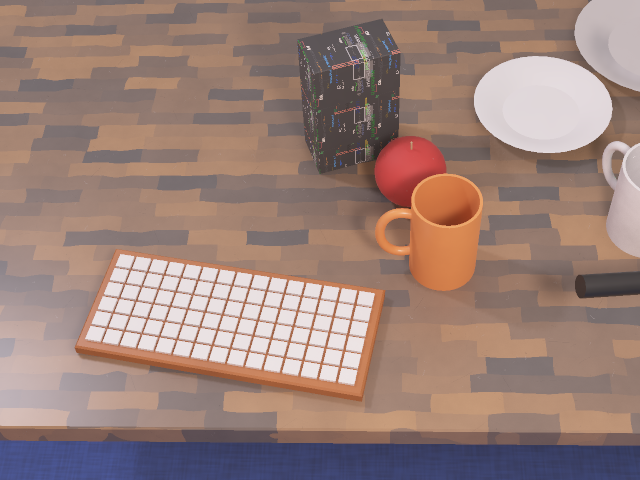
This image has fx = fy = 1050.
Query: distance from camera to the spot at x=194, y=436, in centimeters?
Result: 104.1
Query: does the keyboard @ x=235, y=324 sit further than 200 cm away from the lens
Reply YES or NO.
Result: NO
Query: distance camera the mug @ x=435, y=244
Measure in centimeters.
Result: 105.7
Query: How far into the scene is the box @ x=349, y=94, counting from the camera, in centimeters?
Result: 114.0
